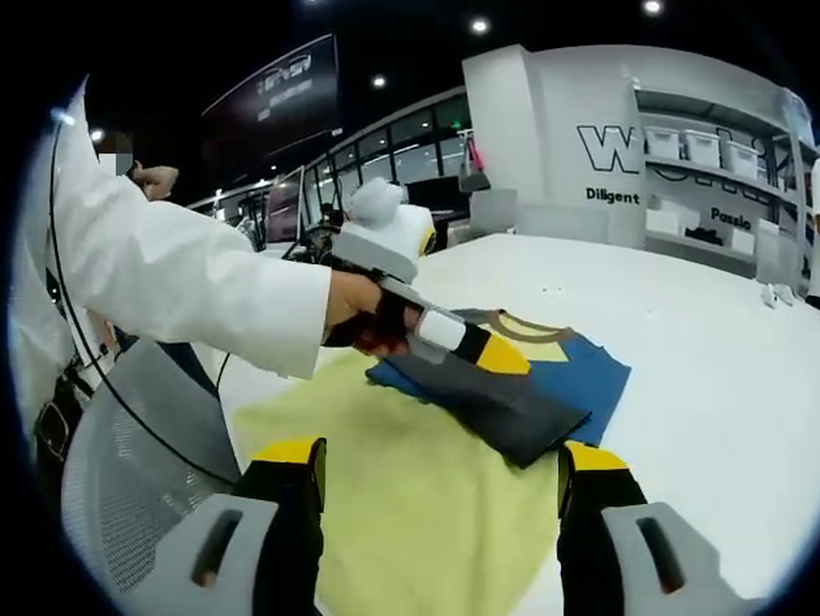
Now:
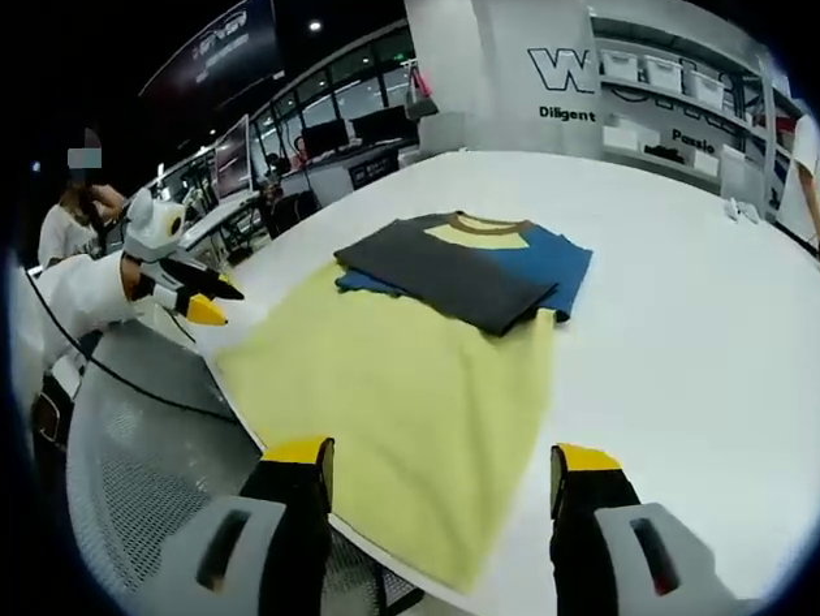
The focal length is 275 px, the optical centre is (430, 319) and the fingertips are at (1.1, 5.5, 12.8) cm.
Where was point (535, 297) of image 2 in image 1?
[566, 429]
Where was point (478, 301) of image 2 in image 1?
[506, 424]
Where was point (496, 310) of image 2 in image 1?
[524, 438]
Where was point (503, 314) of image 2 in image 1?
[530, 444]
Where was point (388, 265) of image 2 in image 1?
[421, 364]
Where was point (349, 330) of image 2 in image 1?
[371, 429]
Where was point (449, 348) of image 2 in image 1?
[468, 474]
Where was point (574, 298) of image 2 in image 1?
[606, 427]
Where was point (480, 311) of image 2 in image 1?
[507, 437]
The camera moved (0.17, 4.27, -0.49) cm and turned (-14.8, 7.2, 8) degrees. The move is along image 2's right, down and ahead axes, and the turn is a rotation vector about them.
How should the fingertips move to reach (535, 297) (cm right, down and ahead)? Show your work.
In image 1: (566, 429)
Lens distortion: too large to triangulate
Depth ≈ 24.0 cm
Right of the camera ≈ 9.7 cm
Down from the camera ≈ -2.1 cm
Offset = (right, down, depth) - fingertips = (9.7, -2.1, 24.0) - (1.1, 5.5, 12.8) = (8.6, -7.6, 11.2) cm
Is that point where the fingertips would close? no
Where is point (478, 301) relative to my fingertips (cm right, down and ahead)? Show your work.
In image 1: (506, 424)
Lens distortion: too large to triangulate
Depth ≈ 26.7 cm
Right of the camera = (x - centre x) * depth / focal length = (478 - 430) * 26.7 / 275 = 4.7 cm
Down from the camera = (y - centre y) * depth / focal length = (301 - 319) * 26.7 / 275 = -1.7 cm
Offset = (right, down, depth) - fingertips = (4.7, -1.7, 26.7) - (1.1, 5.5, 12.8) = (3.6, -7.2, 13.9) cm
Is that point where the fingertips would close? no
